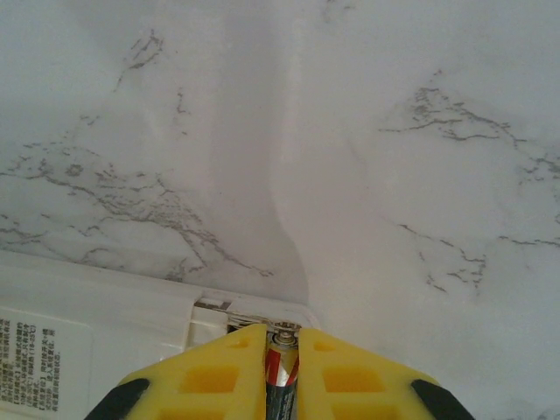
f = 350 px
**Question:** Give the 3D distance separating the spot at pixel (290, 263) and the battery at (280, 372).
1: 1.5 centimetres 2: 3.1 centimetres
**Answer:** 2

**Question:** Distance, the spot at pixel (301, 52) to the spot at pixel (535, 118)?
1: 6.8 centimetres 2: 13.2 centimetres
**Answer:** 1

**Question:** Find the depth of the battery at (280, 372).
1: 15.1 centimetres 2: 5.6 centimetres 3: 24.9 centimetres 4: 9.2 centimetres
**Answer:** 4

**Question:** Distance of the spot at pixel (494, 407) from the lens?
1: 7.2 centimetres 2: 10.2 centimetres
**Answer:** 2

**Question:** Estimate the distance between the camera and the spot at pixel (338, 62).
1: 17.8 centimetres 2: 5.5 centimetres 3: 9.9 centimetres
**Answer:** 3

**Question:** what is distance of the spot at pixel (301, 52) to the camera
1: 6.6 centimetres 2: 10.0 centimetres
**Answer:** 2

**Question:** what is distance of the spot at pixel (290, 263) to the camera
1: 44.3 centimetres 2: 21.6 centimetres 3: 10.5 centimetres 4: 90.8 centimetres
**Answer:** 3

**Question:** What distance separates the spot at pixel (15, 257) from the camera?
1: 6.2 centimetres 2: 11.0 centimetres
**Answer:** 2

